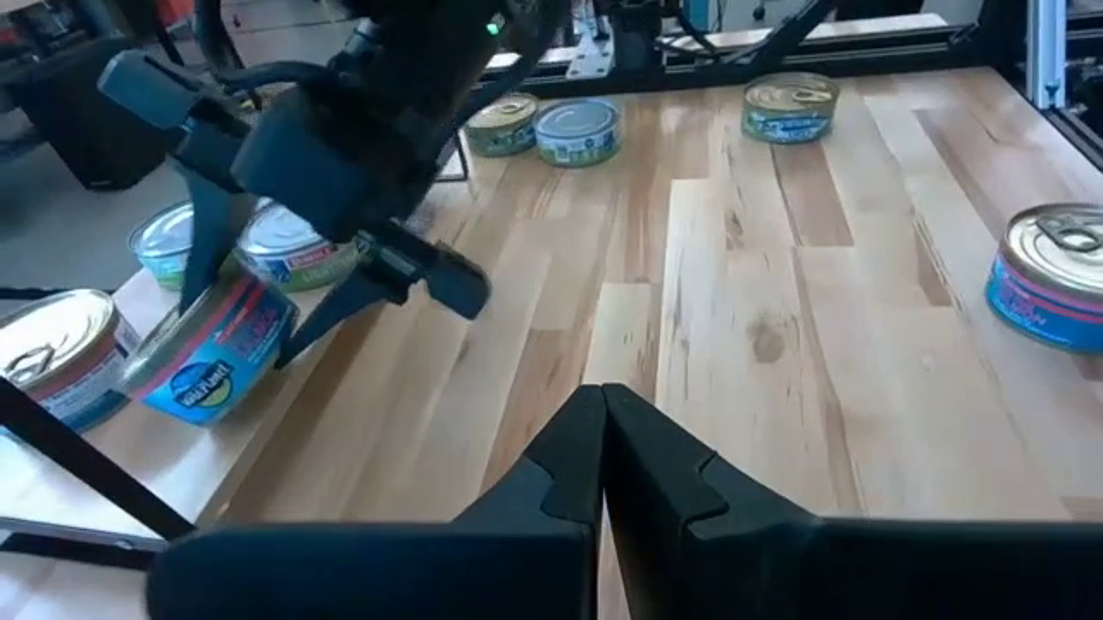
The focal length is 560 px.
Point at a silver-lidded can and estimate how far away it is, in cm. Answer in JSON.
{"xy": [576, 123], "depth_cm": 53.8}
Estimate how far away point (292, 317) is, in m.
0.289
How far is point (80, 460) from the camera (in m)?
0.204
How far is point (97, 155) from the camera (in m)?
2.962
